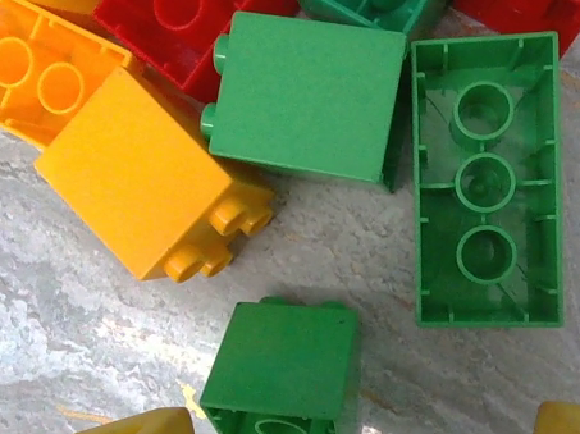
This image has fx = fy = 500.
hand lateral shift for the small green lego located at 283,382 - 1.8 cm to the left
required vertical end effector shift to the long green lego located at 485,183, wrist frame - 3.2 cm up
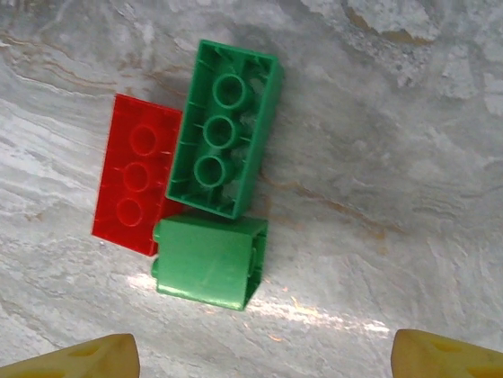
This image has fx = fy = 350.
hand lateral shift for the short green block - 2.2 cm to the left
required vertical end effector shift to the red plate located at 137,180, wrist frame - 2.1 cm up
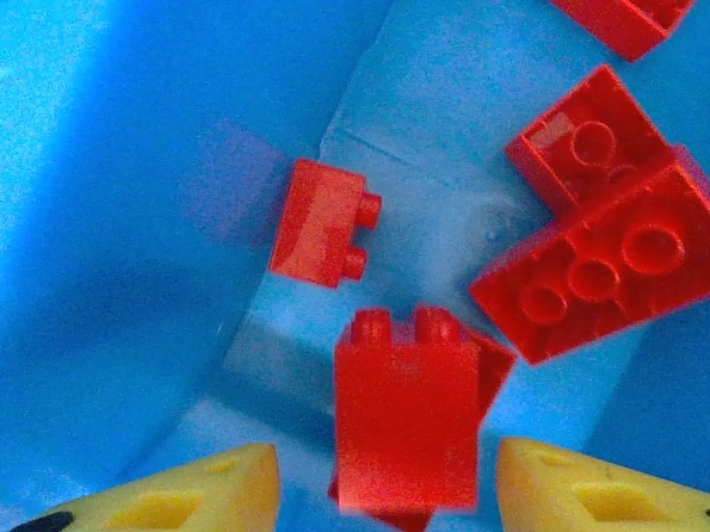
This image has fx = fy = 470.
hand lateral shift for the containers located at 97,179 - 3.5 cm to the left
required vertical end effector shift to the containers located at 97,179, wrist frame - 6.0 cm up
